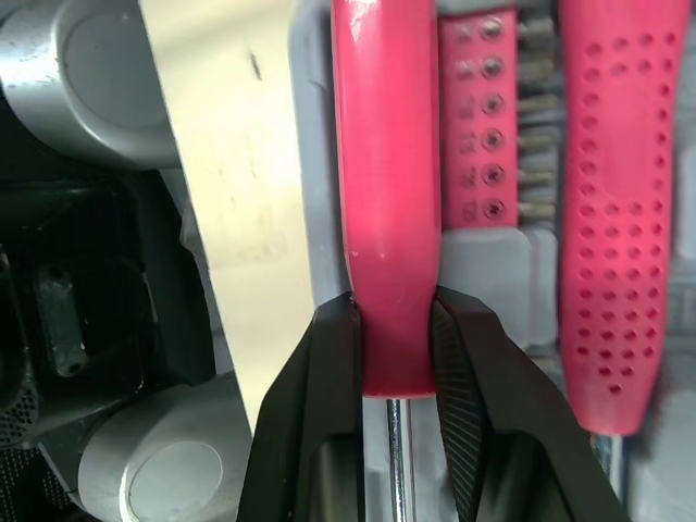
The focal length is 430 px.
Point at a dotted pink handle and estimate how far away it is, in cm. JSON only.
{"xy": [613, 219], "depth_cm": 9.4}
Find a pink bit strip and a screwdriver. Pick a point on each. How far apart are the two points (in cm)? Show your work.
Pink bit strip: pixel (477, 119), depth ≈ 9.7 cm
Screwdriver: pixel (387, 185), depth ≈ 8.0 cm
Difference in the image plane ≈ 2.9 cm
Depth difference = 9.7 - 8.0 = 1.7 cm
Total distance = sqrt(difference in the image plane^2 + depth difference^2) = sqrt(2.9^2 + 1.7^2) = 3.4 cm
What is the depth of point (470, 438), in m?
0.065
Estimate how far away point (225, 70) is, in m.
0.128
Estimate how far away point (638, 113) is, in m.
0.089
